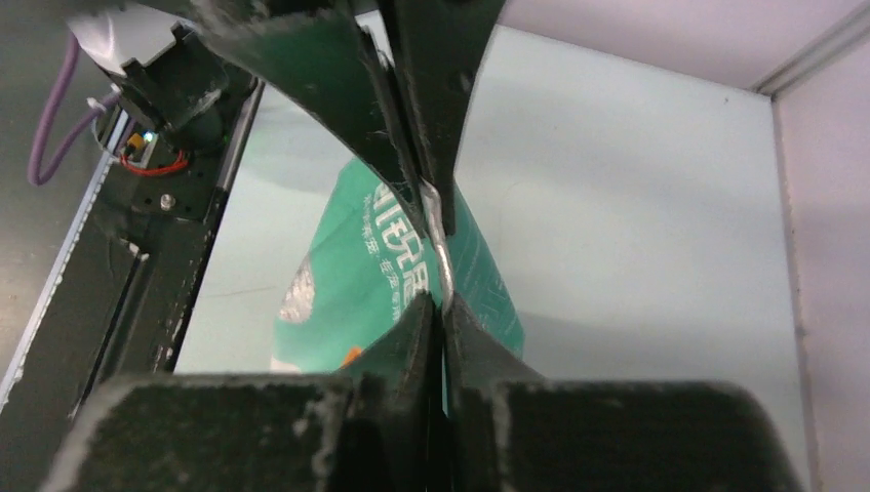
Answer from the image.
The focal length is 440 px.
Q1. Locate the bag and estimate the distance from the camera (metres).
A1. 349,276, 0.214 m

